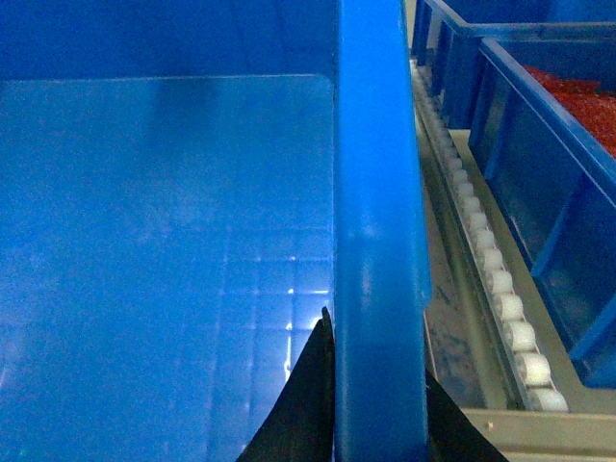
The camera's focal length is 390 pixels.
- the spot at <394, 201> distance from lens (millimetres): 75
- nearer of the spot at <200, 97> and the spot at <424, 300>: spot at <424, 300>
- camera range to the spot at <135, 219> (millimetres): 261
- the spot at <208, 425> depth estimate (millimetres): 203
- the spot at <269, 185> depth value (millimetres): 266
